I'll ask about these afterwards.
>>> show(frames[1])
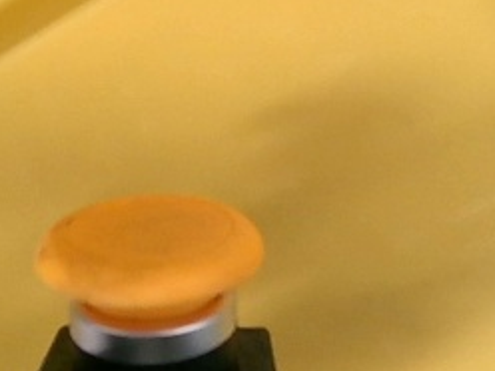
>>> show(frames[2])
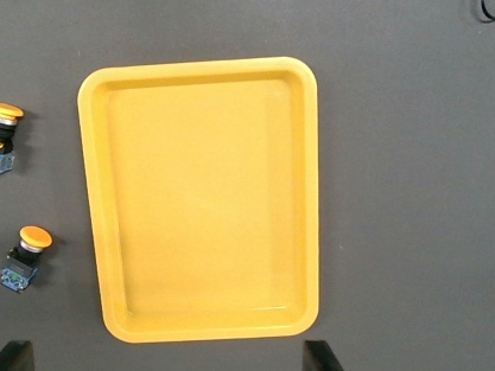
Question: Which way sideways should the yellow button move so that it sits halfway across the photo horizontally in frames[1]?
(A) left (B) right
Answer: B

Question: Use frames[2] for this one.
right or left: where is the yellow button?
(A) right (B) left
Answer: B

